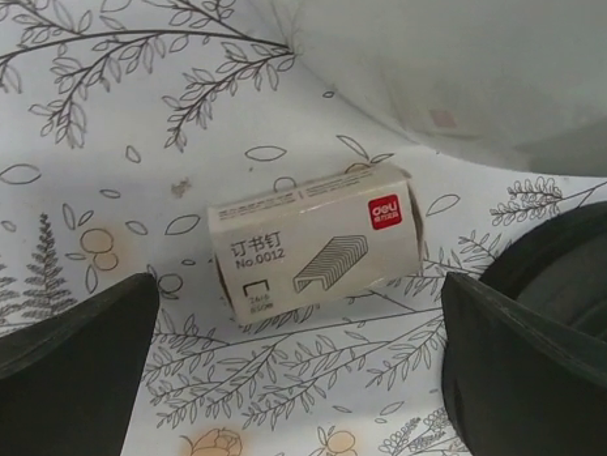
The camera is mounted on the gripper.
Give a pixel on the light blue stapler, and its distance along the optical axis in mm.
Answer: no light blue stapler visible
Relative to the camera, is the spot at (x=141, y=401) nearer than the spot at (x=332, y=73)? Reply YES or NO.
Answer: NO
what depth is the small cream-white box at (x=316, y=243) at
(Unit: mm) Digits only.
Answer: 139
